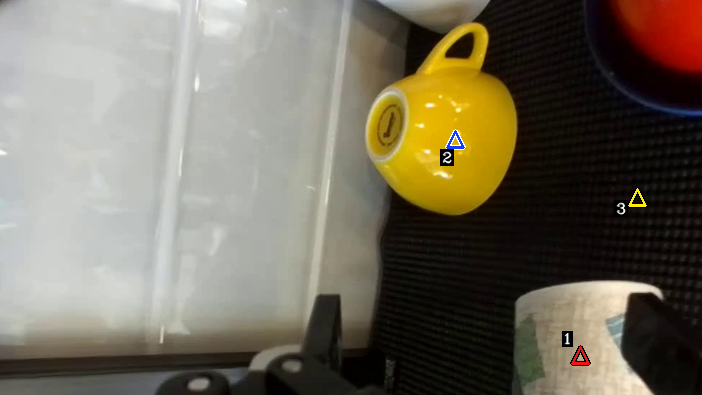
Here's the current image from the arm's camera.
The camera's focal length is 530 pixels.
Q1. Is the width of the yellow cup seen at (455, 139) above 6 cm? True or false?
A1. true

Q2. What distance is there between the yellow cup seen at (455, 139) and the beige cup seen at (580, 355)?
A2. 14.6 cm

